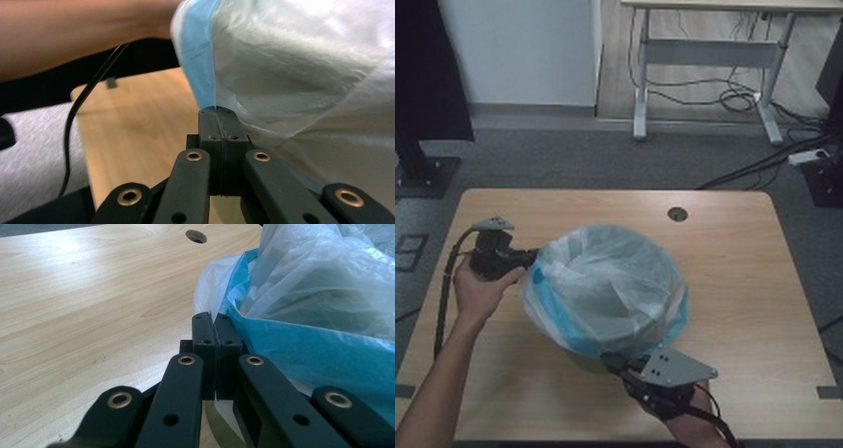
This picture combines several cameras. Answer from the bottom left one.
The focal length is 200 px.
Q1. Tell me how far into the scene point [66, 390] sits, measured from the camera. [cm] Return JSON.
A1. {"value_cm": 20.3}

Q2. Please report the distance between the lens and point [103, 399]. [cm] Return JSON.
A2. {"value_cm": 6.1}

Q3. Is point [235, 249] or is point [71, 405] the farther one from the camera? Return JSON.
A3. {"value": "point [235, 249]"}

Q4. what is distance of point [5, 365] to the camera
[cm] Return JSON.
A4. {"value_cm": 19.9}

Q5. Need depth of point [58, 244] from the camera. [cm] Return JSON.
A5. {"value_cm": 30.8}

